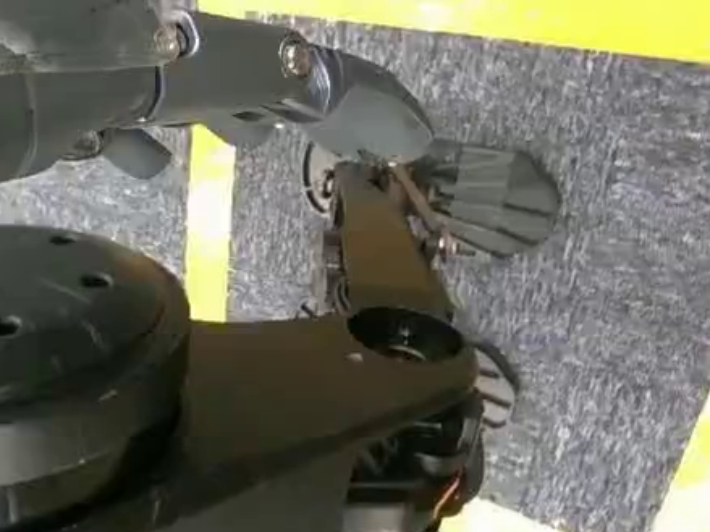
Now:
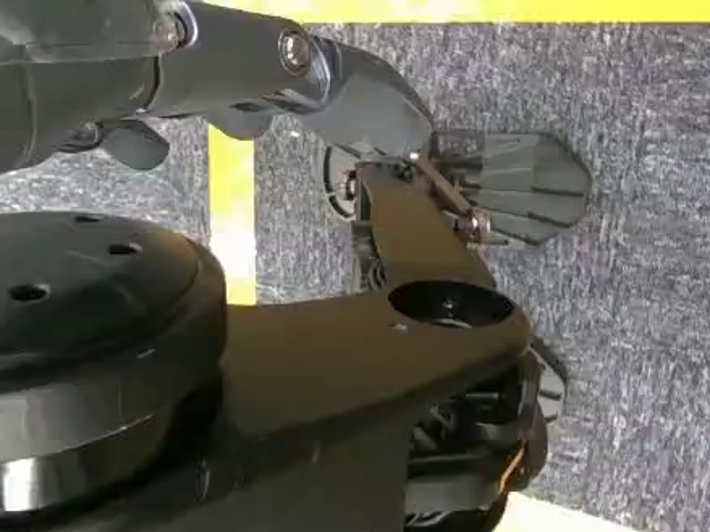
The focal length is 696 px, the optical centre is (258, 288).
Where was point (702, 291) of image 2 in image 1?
[653, 318]
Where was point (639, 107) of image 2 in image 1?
[613, 136]
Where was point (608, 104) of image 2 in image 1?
[584, 129]
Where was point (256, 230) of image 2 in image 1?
[232, 215]
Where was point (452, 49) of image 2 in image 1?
[439, 58]
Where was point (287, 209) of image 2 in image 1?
[264, 198]
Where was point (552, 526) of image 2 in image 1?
[491, 524]
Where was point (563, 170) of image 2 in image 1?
[535, 189]
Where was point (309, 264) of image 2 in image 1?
[282, 253]
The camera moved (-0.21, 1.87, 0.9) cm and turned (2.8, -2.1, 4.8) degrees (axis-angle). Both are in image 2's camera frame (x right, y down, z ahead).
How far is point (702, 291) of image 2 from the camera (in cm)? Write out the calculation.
In image 1: (653, 318)
Lens distortion: small
Without the rotation = (653, 318) rotated by (-2.8, 2.1, -4.8) degrees = (691, 318)
Parallax in y = 318 − 291 = 27 px
Pixels from centre = 318 − 288 = 30 px
Depth = (focal length × move down − pixels from centre × move ahead) ÷ parallax = (696 × 1.87 − 30 × 0.9) ÷ 27 = (1301.52 − 27) ÷ 27 = 1274.52 ÷ 27 = 47.2 cm
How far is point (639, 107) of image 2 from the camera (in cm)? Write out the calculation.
In image 1: (613, 136)
Lens distortion: small
Without the rotation = (613, 136) rotated by (-2.8, 2.1, -4.8) degrees = (629, 138)
Parallax in y = 138 − 107 = 31 px
Pixels from centre = 138 − 288 = -150 px
Depth = (focal length × move down − pixels from centre × move ahead) ÷ parallax = (696 × 1.87 − (-150) × 0.9) ÷ 31 = (1301.52 − (-135)) ÷ 31 = 1436.52 ÷ 31 = 46.3 cm
